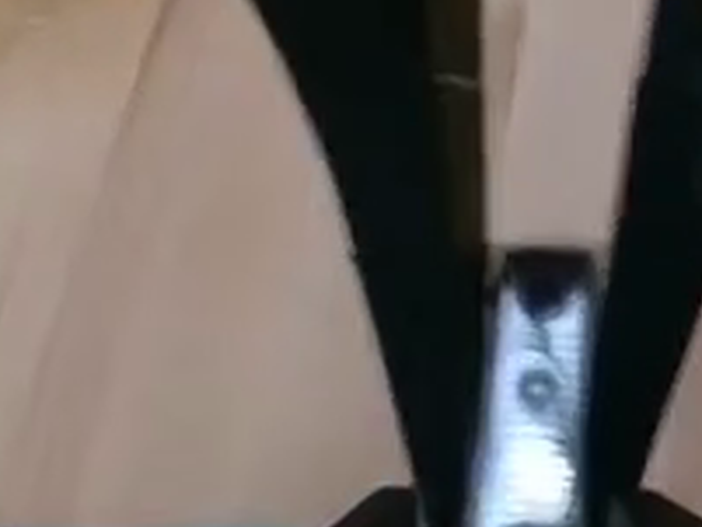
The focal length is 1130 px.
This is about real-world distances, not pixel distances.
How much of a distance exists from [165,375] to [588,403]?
5.39 inches

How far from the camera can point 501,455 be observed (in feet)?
0.388

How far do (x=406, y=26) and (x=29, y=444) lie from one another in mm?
157

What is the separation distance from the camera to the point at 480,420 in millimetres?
120

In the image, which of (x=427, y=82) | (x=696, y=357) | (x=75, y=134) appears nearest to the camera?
(x=427, y=82)

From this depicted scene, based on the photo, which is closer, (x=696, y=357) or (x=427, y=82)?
(x=427, y=82)

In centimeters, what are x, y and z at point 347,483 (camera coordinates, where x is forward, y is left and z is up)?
(21.9, 0.0, -4.3)

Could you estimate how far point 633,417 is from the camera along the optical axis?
11.4 centimetres

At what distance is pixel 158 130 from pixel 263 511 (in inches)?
3.96

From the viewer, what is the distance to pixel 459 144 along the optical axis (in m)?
0.117

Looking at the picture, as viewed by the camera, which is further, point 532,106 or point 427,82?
point 532,106

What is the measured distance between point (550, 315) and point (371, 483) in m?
0.102

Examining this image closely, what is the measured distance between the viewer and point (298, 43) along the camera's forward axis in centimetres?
10.9

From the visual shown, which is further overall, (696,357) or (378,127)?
(696,357)

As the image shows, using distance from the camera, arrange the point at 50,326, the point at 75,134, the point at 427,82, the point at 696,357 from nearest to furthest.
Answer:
the point at 427,82, the point at 696,357, the point at 50,326, the point at 75,134

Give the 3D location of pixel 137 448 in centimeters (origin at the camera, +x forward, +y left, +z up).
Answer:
(22.9, 4.3, -3.8)

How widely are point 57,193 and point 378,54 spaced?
17.4cm

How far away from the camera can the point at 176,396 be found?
0.234 metres

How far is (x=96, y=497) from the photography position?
22.5cm

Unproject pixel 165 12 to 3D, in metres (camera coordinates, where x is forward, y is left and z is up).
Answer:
(0.294, 0.046, 0.063)

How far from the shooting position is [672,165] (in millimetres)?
105

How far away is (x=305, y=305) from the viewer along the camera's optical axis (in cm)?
24.2

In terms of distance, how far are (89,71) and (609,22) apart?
127mm
